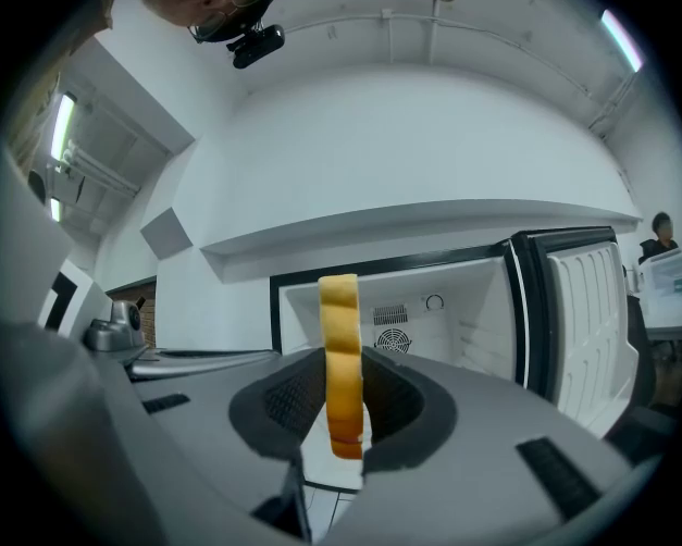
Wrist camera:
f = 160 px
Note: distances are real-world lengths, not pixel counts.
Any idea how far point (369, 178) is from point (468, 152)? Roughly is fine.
It's about 46 cm.

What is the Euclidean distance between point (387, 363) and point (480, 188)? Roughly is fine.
70 cm or so.

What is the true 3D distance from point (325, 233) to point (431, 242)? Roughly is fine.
About 42 cm.

